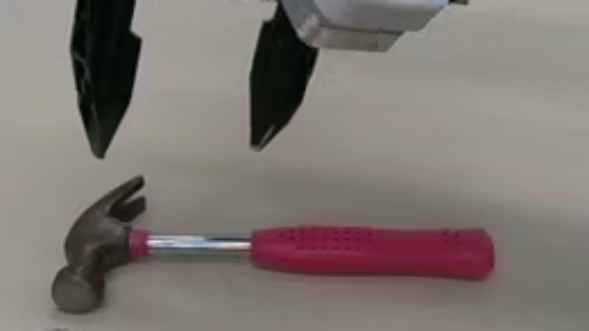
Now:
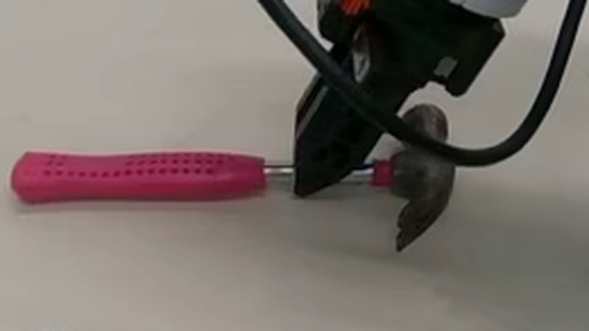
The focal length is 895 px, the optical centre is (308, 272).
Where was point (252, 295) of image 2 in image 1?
out of view
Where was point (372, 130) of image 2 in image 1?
moved
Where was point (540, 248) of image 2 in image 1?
out of view
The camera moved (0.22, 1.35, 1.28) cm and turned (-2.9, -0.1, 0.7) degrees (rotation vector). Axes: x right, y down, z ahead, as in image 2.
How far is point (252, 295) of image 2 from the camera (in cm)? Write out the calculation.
Same point in image 1: out of view, so can't triangulate
Depth by eye ~ 32.6 cm
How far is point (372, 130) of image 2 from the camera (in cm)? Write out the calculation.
Same point in image 1: it moved, so can't triangulate
Depth by eye ~ 33.1 cm
